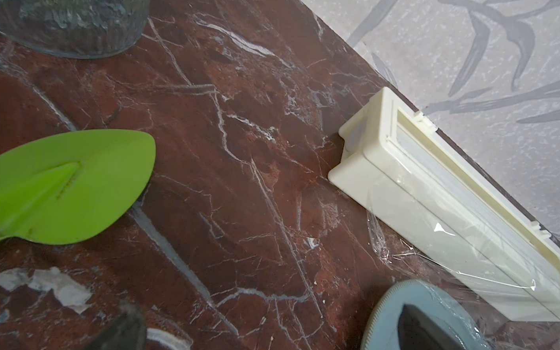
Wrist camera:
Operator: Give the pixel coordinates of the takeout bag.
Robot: This photo doesn't show any takeout bag.
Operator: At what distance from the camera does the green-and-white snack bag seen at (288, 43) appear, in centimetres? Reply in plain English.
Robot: This photo doesn't show any green-and-white snack bag.
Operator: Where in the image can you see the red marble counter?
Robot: (221, 180)
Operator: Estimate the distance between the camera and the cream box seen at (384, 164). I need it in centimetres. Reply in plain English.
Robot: It's about 24.8 cm away.
